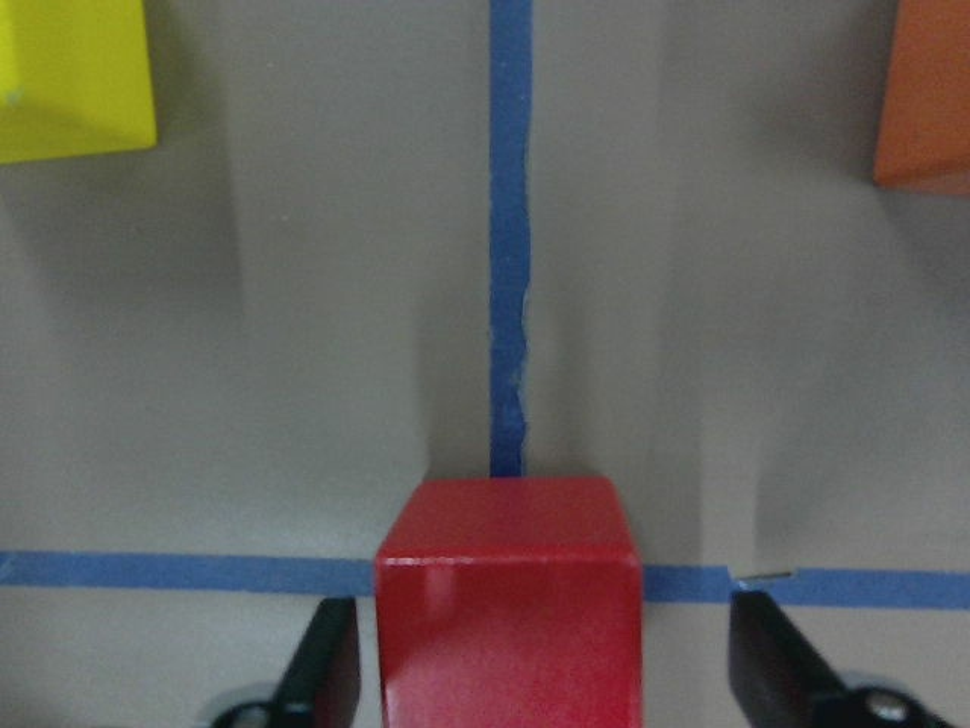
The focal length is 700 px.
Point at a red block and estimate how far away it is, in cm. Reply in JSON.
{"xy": [510, 590], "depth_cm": 12.9}
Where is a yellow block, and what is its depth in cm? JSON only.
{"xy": [76, 76], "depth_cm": 14.1}
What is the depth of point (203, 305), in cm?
17.7
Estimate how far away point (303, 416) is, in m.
0.179
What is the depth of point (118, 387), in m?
0.182
